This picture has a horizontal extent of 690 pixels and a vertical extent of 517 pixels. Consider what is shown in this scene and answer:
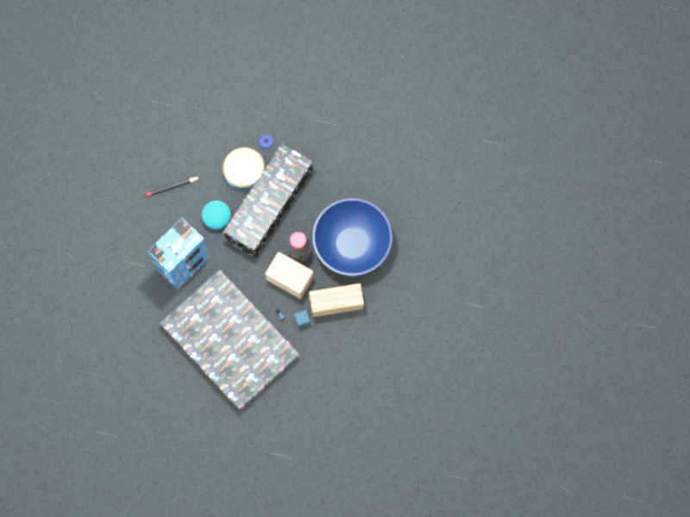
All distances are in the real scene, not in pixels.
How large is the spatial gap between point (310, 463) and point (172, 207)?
1.948 ft

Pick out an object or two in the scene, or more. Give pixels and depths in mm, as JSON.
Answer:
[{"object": "box", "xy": [289, 275], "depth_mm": 2770}, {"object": "bowl", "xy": [352, 236], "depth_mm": 2844}]

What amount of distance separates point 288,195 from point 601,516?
88.2cm

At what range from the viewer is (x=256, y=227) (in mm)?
2778

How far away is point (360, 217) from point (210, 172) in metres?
0.32

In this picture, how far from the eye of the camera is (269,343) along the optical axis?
2.77 meters

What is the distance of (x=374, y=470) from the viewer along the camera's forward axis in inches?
107.87

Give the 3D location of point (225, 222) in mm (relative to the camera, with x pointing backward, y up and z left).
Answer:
(-2812, 72, 240)

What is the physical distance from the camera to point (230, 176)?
9.311 ft

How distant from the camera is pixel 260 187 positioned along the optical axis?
279.7cm

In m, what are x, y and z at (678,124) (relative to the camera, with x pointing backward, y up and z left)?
(-2.912, 0.279, -0.695)

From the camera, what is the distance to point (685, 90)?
9.610ft

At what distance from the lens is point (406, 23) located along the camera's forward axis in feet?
9.70

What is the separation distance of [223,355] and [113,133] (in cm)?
52.8

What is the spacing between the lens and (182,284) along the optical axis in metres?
2.82
